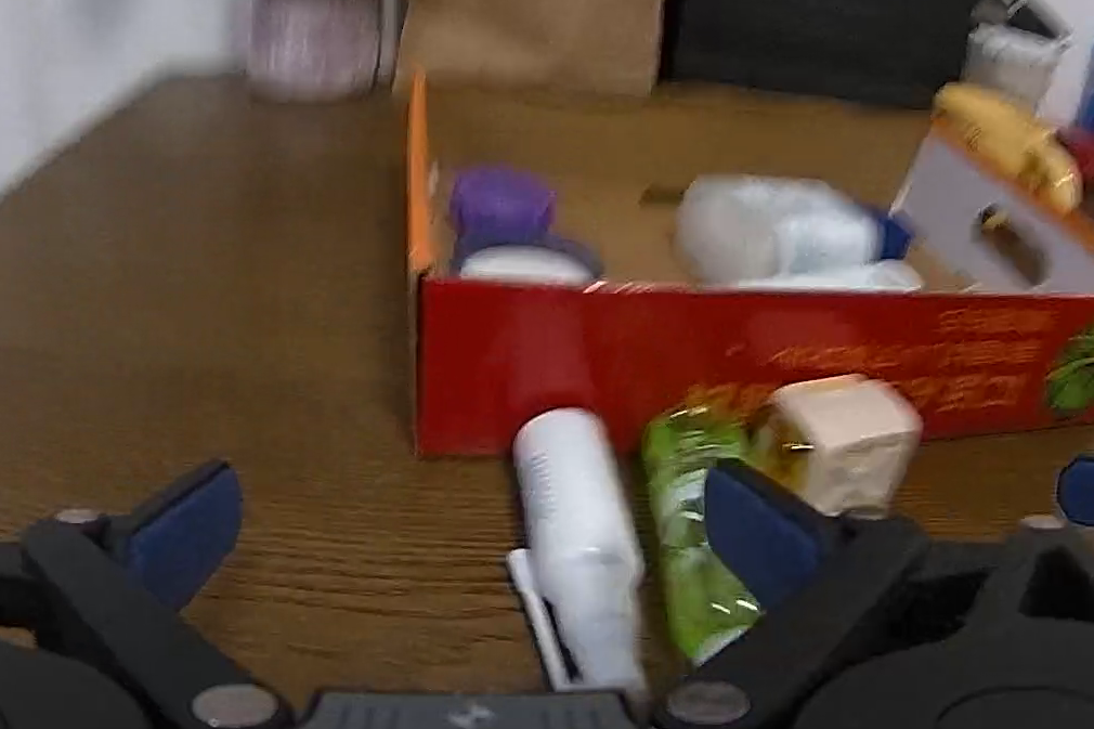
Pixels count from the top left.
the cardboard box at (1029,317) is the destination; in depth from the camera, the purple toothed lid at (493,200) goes closer
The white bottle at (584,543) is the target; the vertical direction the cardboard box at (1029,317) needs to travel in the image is down.
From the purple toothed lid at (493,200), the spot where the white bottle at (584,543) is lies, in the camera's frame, 1.9 cm right, 10.5 cm down and 19.4 cm back.
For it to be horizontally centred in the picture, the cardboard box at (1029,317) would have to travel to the left.
